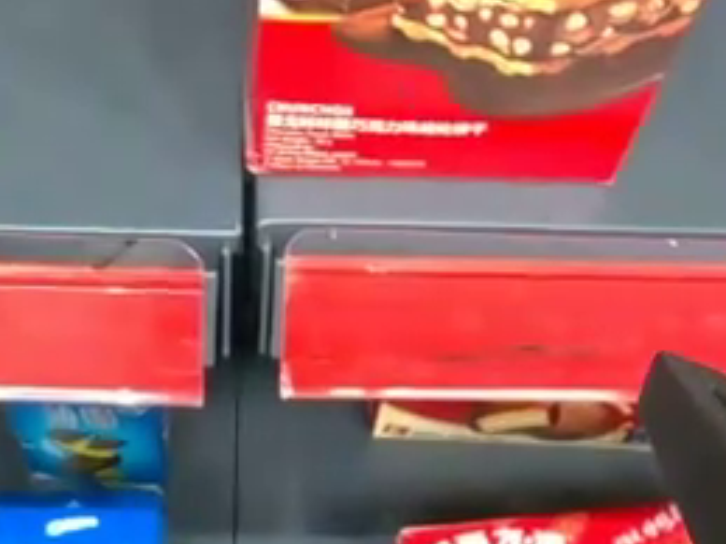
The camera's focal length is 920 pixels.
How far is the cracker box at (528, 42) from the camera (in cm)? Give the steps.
Physical span ≈ 9.6 cm
Endpoints: (256, 42), (679, 42)
Apparent span = 679 - 256 = 423 px
Distance = focal length * physical span / apparent span = 920 * 9.6 / 423 = 20.9 cm
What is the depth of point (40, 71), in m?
0.267
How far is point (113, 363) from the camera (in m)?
0.245
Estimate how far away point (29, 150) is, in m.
0.250
